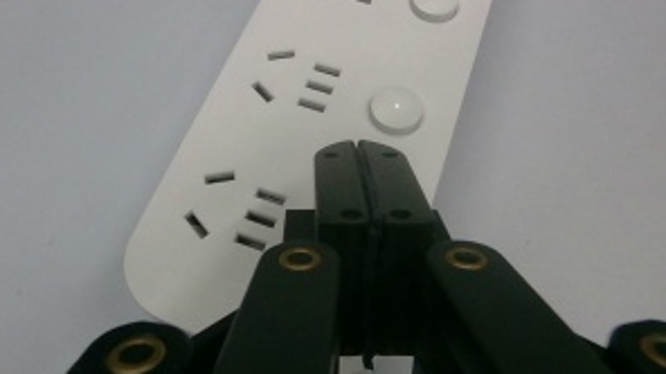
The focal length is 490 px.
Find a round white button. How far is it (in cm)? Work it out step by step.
Position in the image: (435, 3)
Edges: (410, 2), (457, 2)
Size in pixels = 457 - 410 = 47 px
Actual size ~ 1.5 cm
Depth = focal length * actual size / size in pixels = 490 * 1.5 / 47 = 15.6 cm
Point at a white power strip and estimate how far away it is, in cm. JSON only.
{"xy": [349, 64], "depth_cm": 14.6}
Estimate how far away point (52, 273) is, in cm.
14.9
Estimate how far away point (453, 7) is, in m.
0.152
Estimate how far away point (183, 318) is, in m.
0.117
